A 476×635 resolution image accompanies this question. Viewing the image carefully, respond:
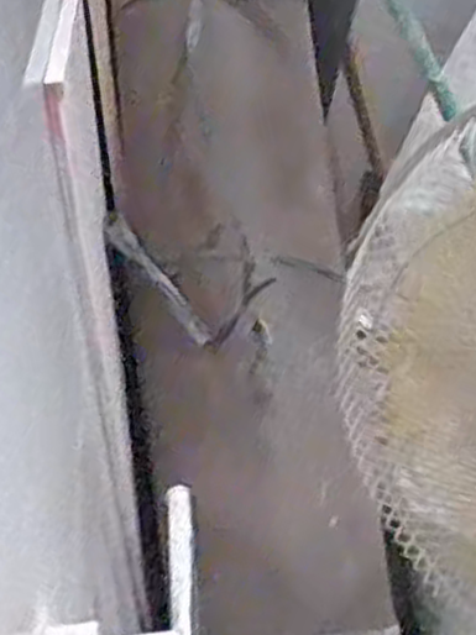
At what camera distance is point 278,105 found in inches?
46.17

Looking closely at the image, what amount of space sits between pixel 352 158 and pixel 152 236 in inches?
22.70

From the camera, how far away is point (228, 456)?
1.133m

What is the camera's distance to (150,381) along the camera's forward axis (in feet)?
3.738

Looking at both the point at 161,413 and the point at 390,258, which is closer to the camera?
the point at 390,258

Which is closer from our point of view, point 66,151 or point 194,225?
point 66,151

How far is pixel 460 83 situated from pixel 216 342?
57.0 centimetres

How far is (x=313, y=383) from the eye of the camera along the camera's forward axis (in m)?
1.070

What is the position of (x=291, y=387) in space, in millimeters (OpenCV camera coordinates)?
(58, 76, 1074)

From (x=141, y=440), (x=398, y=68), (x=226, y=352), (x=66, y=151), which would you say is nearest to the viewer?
(x=66, y=151)

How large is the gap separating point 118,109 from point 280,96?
21.1 cm

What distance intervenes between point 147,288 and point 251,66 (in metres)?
0.287

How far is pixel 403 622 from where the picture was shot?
3.933ft

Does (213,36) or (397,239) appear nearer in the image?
(397,239)

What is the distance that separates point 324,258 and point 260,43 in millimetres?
269

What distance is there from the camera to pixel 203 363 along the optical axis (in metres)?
1.074

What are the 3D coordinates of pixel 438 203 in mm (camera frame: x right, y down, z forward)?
(109, -62, 523)

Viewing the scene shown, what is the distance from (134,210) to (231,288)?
20.8 cm

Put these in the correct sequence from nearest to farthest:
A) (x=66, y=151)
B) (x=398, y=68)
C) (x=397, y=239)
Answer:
(x=397, y=239) → (x=66, y=151) → (x=398, y=68)

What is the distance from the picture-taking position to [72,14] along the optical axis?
121.5 centimetres

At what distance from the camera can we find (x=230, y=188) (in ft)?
3.575

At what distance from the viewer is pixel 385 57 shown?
1.418m

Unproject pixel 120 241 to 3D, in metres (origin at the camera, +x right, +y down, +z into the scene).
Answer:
(-0.136, -0.089, 1.143)
